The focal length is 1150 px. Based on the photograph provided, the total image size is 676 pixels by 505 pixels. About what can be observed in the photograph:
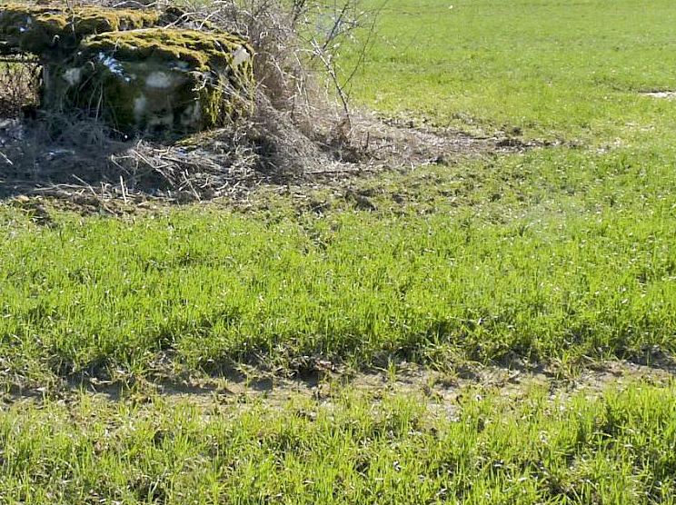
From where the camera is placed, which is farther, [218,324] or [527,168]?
[527,168]

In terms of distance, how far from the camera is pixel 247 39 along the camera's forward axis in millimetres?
11745

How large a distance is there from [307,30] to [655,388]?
761cm

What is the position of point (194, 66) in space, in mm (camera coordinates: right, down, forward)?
(-1296, -1684, 10307)

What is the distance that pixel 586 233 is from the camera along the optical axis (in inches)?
333

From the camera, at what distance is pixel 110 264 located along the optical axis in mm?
7246

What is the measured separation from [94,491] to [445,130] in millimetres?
8786

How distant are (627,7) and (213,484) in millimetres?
37542

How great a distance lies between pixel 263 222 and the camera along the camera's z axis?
8.69 m

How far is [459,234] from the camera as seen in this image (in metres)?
8.34

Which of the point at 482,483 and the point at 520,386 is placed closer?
the point at 482,483

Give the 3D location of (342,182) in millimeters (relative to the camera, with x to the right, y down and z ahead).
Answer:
(39, -616, 10041)

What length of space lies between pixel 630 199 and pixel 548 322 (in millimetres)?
3513

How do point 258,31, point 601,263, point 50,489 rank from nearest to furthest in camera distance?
point 50,489 → point 601,263 → point 258,31

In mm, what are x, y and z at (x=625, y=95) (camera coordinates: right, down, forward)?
(4039, -2229, 16539)

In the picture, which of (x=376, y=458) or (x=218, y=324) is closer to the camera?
(x=376, y=458)

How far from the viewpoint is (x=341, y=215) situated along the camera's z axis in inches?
350

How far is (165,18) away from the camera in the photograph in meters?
12.1

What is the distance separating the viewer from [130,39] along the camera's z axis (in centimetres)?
1026

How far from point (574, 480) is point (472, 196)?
505 centimetres

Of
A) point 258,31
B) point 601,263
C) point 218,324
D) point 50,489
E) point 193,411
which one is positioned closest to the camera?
point 50,489

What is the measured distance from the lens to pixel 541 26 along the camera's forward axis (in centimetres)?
2961

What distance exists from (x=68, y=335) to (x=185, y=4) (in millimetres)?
7281
